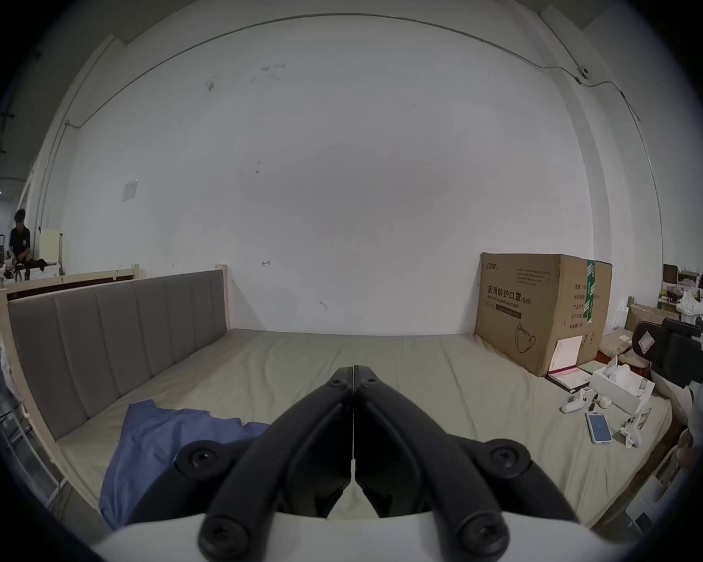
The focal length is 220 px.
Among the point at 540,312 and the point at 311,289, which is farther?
the point at 311,289

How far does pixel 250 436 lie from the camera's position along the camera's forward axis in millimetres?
402

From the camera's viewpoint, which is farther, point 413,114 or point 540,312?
point 413,114

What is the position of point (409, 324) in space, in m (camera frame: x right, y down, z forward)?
(0.332, 0.249, 1.205)

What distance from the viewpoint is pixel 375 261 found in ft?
3.839

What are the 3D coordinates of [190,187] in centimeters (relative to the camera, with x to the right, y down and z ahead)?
(-107.2, -61.9, 111.0)

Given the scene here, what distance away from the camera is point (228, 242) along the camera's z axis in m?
1.151

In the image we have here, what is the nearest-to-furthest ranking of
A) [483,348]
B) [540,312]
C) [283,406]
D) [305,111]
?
[283,406] < [540,312] < [483,348] < [305,111]

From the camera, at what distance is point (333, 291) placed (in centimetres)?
118.4

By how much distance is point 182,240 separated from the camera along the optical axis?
3.756 ft

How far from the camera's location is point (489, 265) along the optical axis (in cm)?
109.3

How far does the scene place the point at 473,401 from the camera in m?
0.547

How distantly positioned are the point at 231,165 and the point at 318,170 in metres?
0.566

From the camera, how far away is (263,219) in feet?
3.743

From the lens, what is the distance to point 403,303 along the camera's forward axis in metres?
1.193

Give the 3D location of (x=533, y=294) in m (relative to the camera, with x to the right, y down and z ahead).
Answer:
(0.776, 0.058, 0.721)

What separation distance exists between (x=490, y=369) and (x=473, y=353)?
0.182 meters

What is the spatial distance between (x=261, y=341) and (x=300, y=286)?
0.364 metres

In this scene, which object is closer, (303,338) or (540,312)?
(540,312)

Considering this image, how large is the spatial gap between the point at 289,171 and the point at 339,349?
3.280ft

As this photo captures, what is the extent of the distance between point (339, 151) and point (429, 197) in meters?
0.574

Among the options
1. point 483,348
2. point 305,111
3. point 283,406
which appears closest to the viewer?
point 283,406

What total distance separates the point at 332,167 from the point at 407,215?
49.6 cm
